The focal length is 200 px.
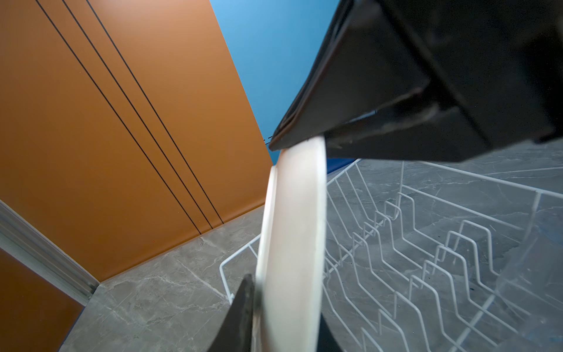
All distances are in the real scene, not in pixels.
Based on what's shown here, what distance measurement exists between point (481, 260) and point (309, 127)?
14.44 inches

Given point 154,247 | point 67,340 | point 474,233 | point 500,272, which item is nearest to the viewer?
point 500,272

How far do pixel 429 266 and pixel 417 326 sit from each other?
85 mm

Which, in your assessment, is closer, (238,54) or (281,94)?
(238,54)

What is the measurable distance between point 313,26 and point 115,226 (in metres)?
0.682

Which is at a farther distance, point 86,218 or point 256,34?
point 86,218

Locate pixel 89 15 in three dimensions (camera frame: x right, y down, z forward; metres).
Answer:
(-0.339, -0.269, 0.361)

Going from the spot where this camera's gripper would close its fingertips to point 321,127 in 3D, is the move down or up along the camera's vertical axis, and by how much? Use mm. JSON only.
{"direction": "up", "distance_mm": 65}

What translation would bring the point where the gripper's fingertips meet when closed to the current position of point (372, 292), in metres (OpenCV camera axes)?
(0.145, 0.114, 0.196)

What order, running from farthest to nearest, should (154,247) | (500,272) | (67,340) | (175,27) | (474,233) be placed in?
1. (154,247)
2. (67,340)
3. (175,27)
4. (474,233)
5. (500,272)

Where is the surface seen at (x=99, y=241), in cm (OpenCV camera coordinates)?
(-47.3, 17.4, 53.4)

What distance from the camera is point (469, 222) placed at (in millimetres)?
312

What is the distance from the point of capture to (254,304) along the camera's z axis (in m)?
0.082

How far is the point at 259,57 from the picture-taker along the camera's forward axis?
44.7 cm

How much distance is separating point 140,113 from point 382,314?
564 mm

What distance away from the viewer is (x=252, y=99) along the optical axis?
18.83 inches

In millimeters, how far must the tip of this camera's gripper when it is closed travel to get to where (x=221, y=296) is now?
345

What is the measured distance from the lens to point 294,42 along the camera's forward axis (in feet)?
1.476

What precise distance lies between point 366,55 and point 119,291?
67.5 cm

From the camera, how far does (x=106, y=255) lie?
55.4 centimetres

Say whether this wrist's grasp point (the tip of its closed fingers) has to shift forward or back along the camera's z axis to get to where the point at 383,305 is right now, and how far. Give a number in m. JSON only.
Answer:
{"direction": "forward", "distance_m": 0.179}

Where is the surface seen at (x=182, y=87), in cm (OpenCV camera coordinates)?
(-20.4, -17.6, 43.7)

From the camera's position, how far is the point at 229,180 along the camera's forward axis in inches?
21.54

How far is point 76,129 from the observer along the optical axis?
42.4 centimetres

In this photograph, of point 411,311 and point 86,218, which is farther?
point 86,218

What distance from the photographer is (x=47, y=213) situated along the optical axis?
0.477 meters

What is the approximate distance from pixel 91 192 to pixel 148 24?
0.387 meters
